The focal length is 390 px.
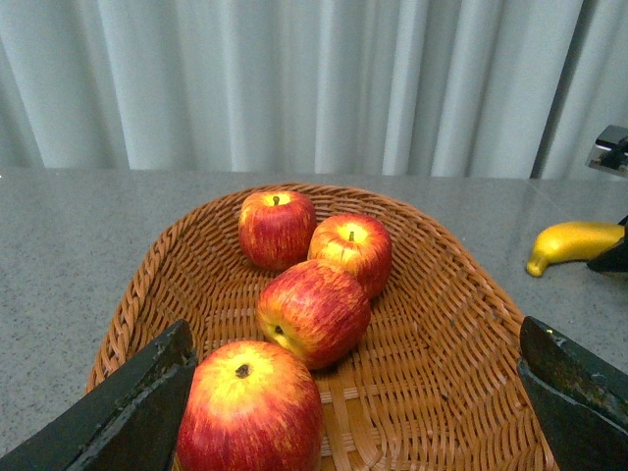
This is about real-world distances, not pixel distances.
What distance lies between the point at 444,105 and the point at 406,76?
7.9 cm

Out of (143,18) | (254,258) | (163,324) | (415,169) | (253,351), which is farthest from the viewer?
(415,169)

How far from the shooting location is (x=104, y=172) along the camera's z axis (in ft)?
2.039

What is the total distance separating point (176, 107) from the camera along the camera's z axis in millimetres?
607

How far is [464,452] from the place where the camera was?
0.213 m

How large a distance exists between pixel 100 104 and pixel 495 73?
2.022 feet

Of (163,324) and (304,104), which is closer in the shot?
(163,324)

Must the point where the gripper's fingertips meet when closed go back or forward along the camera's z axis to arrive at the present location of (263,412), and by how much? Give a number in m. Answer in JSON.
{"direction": "forward", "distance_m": 0.058}

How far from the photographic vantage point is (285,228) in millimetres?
318

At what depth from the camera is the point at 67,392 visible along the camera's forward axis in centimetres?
25.8

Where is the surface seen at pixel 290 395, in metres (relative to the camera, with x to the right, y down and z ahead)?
(-0.010, 0.066, 0.168)

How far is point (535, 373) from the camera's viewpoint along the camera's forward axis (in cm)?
8.9

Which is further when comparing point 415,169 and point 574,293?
point 415,169

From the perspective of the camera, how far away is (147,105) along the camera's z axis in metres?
0.585

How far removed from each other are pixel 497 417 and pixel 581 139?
57.7 centimetres

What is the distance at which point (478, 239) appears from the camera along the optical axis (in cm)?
45.2

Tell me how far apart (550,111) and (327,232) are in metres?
0.501

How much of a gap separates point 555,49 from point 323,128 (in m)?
0.339

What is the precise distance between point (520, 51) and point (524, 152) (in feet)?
0.486

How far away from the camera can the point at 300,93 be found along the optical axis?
0.602 metres

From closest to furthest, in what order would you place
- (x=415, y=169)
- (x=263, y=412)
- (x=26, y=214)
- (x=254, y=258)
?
(x=263, y=412) < (x=254, y=258) < (x=26, y=214) < (x=415, y=169)

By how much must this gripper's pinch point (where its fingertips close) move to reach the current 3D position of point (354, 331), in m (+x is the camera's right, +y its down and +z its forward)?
(0.017, 0.035, 0.145)

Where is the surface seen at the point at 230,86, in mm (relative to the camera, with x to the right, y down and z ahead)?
(-121, -223, 563)

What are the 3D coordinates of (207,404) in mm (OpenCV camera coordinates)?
(-45, 69, 164)

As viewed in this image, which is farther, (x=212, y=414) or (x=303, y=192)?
(x=303, y=192)

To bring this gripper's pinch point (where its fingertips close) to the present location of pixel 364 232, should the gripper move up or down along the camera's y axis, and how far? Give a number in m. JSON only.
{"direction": "up", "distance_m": 0.029}

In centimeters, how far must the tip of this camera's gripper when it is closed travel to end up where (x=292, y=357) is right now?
10.0
